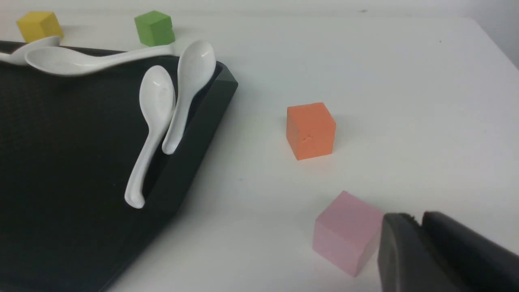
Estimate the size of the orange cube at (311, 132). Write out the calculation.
True size ≈ 4.7 cm
Opposite edges: (307, 104), (315, 157)
Size in pixels = √((315 - 307)² + (157 - 104)²) = 54 px
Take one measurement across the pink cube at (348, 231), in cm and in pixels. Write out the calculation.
True size ≈ 4.7 cm
Opposite edges: (328, 260), (368, 203)
Size in pixels = √((368 - 328)² + (260 - 203)²) = 70 px
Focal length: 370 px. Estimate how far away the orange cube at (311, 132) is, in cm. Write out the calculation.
Distance = focal length × true size / size in pixels = 370 × 4.7 / 54 = 32.2 cm
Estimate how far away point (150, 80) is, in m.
0.37
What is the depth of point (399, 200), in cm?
28.7
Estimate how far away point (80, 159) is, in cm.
32.6
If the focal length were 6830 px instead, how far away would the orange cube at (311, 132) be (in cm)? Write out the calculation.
Distance = focal length × true size / size in pixels = 6830 × 4.7 / 54 = 594.5 cm
